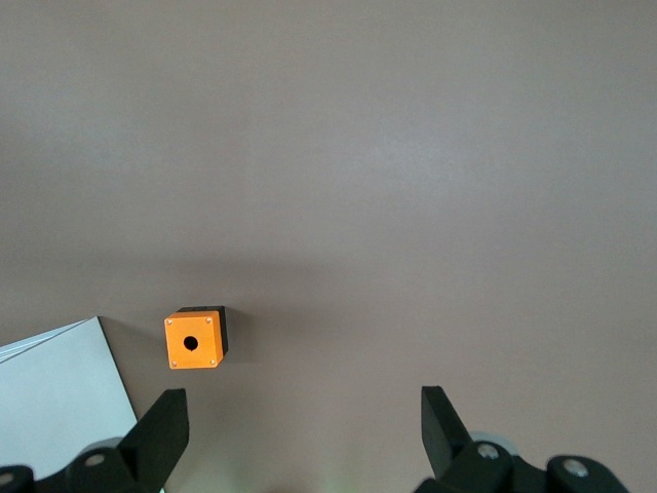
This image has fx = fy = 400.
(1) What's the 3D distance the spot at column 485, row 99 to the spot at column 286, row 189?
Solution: Approximately 32.4 cm.
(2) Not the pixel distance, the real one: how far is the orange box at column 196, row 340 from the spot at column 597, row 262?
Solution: roughly 62.3 cm
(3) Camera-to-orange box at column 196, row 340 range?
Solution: 58.4 cm or so.
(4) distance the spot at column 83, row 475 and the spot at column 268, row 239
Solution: About 53.0 cm, straight-line.
